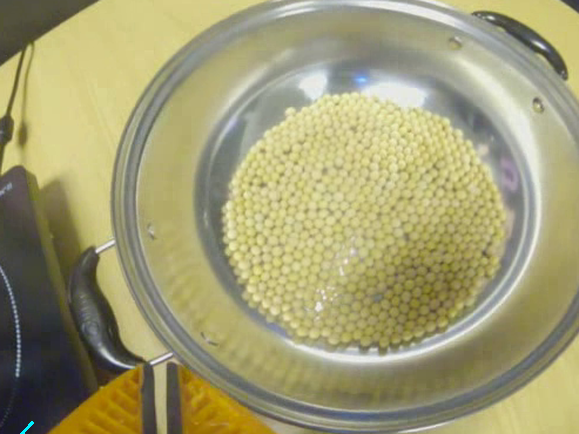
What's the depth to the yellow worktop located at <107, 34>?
Approximately 14.9 in.
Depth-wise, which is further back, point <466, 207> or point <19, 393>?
Point <466, 207>.
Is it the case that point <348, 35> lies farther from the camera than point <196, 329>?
Yep.
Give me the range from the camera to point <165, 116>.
Approximately 8.9 in.
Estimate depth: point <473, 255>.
Approximately 8.7 in.
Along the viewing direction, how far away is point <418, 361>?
Approximately 7.6 in.
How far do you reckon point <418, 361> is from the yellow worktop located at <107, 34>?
Approximately 19.3 in.
